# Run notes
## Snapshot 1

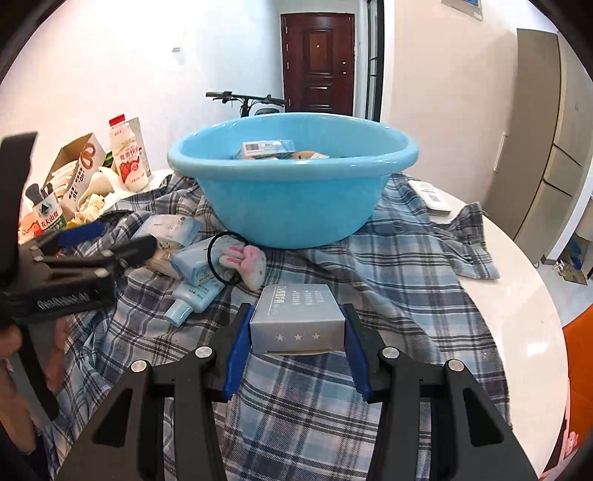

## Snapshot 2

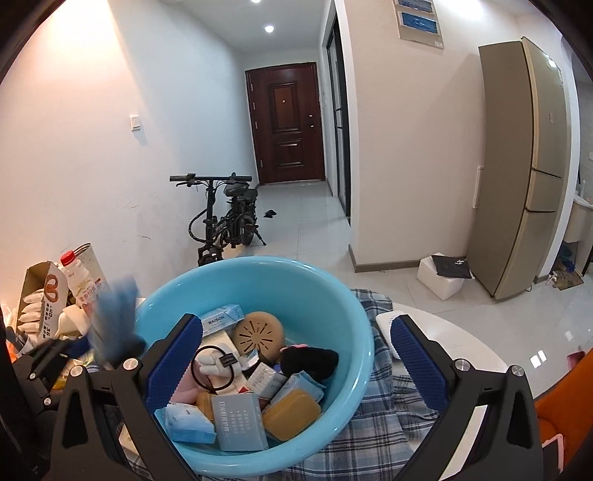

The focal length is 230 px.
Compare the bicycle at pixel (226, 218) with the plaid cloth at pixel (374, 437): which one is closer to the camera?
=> plaid cloth
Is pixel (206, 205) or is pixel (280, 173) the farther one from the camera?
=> pixel (280, 173)
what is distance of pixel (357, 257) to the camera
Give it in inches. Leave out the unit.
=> 63.4
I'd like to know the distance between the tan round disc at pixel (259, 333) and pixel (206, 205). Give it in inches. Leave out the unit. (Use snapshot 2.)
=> 73.6
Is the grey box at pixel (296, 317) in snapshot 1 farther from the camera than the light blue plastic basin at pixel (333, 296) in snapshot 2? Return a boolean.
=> False
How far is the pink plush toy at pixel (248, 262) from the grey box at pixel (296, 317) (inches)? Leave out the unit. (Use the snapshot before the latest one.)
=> 4.7
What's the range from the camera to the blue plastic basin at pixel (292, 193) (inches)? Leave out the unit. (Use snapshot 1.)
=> 7.0
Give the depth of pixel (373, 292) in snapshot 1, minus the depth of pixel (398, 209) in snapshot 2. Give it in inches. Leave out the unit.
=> -47.0
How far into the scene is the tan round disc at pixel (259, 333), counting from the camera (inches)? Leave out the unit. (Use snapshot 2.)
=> 12.1
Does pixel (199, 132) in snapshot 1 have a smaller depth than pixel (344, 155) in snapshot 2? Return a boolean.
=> True
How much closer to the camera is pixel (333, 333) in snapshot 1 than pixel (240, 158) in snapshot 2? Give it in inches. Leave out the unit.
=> 110.2
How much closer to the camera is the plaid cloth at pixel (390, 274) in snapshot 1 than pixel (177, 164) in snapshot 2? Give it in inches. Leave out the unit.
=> 46.6
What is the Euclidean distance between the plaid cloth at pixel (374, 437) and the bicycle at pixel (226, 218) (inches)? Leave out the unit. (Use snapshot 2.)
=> 60.8
